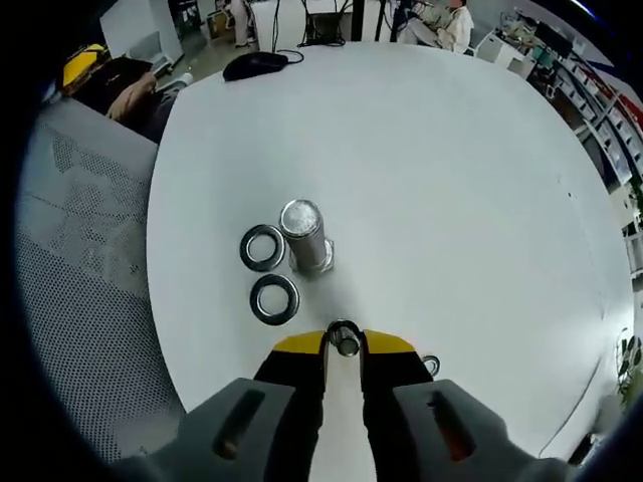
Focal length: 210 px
Operator: Am I right that the white desk @ [452, 201] is closer to the camera than the spot at [426, 337], or not? Reply YES or NO.
Robot: NO.
Operator: Seen from the camera, which is farther off, the spot at [426, 80] or the spot at [307, 225]?
Robot: spot at [426, 80]
Operator: Need depth of the upright threaded stud @ [304, 236] from the camera. [cm] Just the number.
Robot: 8.5
